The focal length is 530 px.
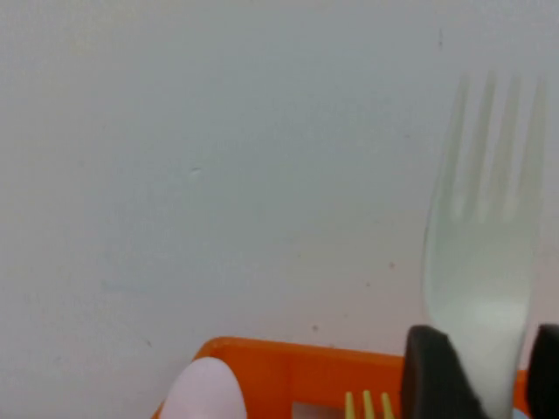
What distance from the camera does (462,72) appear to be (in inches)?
9.34

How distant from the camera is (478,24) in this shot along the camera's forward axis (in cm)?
23.0

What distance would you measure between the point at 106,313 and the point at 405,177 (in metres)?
0.20

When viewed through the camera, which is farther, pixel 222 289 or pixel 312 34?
pixel 222 289

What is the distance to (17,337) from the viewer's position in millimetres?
349

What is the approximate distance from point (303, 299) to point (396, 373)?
7.5cm

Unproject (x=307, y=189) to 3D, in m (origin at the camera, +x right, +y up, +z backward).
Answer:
(0.015, 0.016, -0.271)

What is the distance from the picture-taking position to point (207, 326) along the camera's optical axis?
311mm

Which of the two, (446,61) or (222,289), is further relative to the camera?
(222,289)

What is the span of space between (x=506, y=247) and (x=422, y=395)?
0.603ft

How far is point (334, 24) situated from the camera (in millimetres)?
245

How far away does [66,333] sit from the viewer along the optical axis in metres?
0.34

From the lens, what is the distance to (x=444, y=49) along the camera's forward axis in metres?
0.24

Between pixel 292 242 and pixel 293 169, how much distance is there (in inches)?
1.55

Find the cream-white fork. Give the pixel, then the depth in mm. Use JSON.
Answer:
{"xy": [486, 262], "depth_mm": 252}

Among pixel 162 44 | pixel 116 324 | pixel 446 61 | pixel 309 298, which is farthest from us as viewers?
pixel 116 324

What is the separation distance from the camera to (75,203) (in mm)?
309

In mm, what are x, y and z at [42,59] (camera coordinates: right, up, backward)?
(-127, 87, -287)
